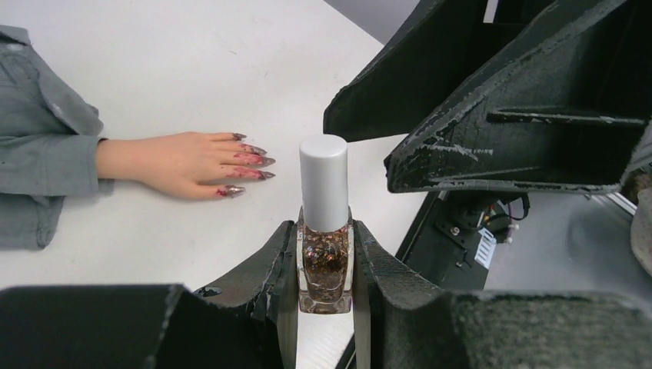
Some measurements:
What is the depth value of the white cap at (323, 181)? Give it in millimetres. approx. 105 mm
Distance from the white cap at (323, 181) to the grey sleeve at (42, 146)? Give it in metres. approx. 0.378 m
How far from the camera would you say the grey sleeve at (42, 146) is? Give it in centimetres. approx. 33.9 cm
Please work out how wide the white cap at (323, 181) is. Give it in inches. approx. 0.6 in
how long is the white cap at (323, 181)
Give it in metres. approx. 0.033 m
